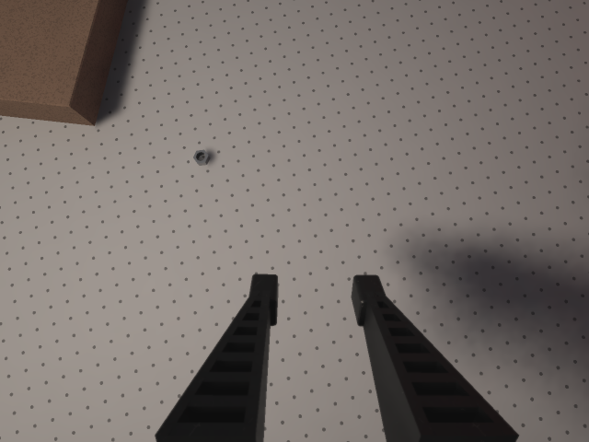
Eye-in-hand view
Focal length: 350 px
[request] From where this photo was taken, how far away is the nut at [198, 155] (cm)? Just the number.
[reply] 25
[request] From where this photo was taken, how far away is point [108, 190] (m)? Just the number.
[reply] 0.25
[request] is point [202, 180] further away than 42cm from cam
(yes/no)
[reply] no
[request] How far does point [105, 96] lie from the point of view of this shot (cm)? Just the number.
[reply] 26
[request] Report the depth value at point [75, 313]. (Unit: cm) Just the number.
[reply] 23
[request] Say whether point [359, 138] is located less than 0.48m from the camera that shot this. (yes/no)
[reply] yes
